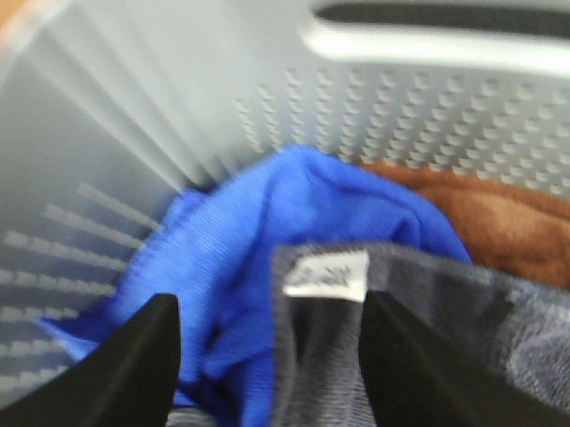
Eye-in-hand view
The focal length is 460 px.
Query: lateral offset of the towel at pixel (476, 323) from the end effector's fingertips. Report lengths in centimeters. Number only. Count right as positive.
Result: +6.8
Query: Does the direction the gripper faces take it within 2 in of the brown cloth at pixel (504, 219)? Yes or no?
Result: no
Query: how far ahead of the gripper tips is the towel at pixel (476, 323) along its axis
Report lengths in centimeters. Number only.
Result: 2.5
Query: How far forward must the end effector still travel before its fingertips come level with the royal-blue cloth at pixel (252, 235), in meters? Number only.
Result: 0.065
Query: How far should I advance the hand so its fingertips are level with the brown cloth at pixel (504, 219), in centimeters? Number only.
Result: 7.4
